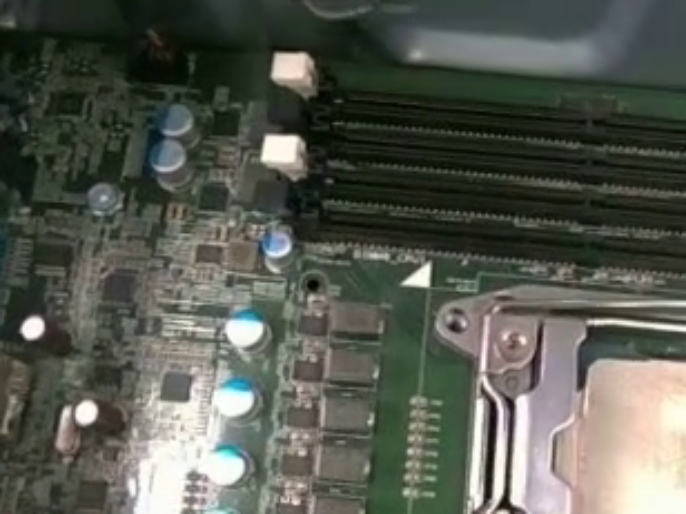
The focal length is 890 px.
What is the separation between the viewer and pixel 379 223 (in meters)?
0.20

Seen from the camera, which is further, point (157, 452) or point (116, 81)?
point (116, 81)

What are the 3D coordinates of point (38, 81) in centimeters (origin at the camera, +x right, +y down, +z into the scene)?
(-7.2, -4.1, 21.8)

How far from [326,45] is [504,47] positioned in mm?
42

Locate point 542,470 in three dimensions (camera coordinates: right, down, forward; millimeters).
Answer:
(41, 44, 177)

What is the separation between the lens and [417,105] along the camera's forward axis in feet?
0.69

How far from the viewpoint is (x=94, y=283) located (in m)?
0.20

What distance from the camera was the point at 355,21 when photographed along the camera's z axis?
8.18 inches

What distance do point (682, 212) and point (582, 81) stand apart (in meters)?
0.04

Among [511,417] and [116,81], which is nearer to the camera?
[511,417]

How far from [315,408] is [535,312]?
5.2cm

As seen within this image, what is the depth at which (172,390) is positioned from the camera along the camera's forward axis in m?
0.19

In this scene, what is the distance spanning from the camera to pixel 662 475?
17.3 cm

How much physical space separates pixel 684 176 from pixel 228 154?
106 millimetres

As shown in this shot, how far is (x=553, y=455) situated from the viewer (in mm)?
177

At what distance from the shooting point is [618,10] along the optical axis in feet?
0.62

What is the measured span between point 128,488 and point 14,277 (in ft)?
0.18

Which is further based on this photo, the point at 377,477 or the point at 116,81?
the point at 116,81

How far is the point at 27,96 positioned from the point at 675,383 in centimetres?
16.1

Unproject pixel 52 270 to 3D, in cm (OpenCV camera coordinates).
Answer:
(-6.4, 0.3, 20.2)

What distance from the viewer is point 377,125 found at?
0.685ft
